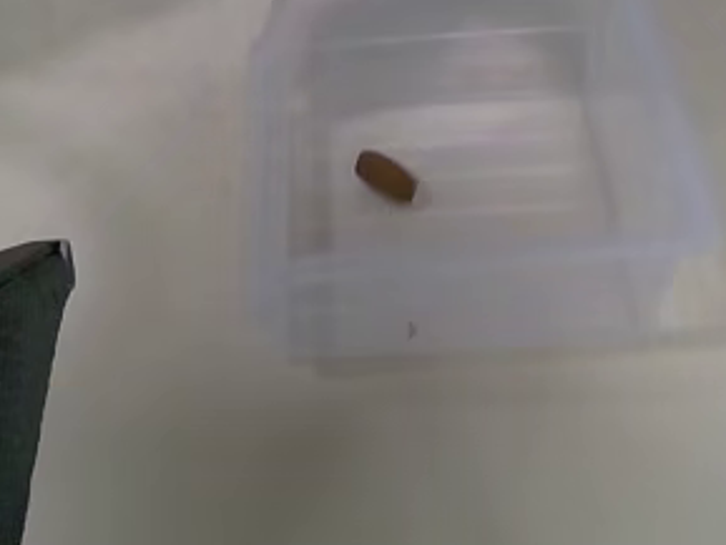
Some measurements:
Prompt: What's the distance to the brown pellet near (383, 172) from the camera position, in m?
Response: approx. 0.293 m

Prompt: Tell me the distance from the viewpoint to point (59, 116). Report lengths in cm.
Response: approx. 33.0 cm

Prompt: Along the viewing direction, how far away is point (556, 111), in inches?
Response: approx. 12.4 in

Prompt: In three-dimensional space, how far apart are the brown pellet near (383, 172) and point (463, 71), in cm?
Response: approx. 5.8 cm

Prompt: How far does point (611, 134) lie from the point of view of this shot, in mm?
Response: approx. 307 mm

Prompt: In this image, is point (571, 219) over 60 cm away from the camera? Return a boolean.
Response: false

